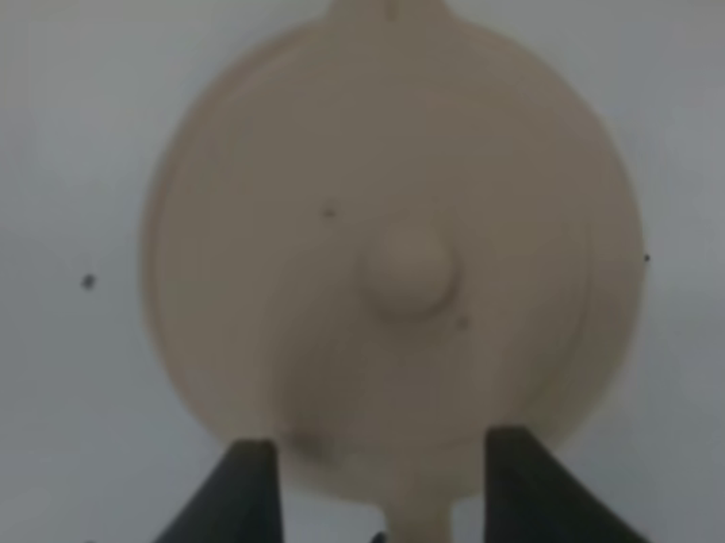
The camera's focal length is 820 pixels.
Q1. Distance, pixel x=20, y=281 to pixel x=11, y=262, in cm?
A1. I get 0.5 cm.

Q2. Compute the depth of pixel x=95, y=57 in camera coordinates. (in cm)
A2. I'd estimate 19.2 cm.

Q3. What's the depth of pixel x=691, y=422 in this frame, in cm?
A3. Looks like 20.8 cm.

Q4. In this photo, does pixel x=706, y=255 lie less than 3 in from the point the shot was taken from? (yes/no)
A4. No

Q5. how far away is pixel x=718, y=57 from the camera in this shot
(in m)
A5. Somewhere near 0.205 m.

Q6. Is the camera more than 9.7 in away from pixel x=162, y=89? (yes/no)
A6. No

